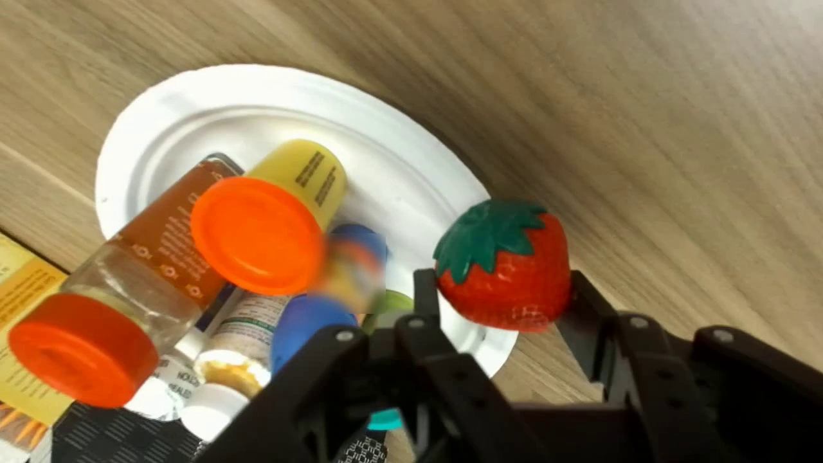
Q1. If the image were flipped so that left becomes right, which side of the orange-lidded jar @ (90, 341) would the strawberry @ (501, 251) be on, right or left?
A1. left

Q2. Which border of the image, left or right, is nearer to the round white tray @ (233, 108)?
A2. left

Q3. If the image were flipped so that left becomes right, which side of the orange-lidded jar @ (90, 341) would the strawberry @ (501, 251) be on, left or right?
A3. left

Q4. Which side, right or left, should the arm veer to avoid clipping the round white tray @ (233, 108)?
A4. right

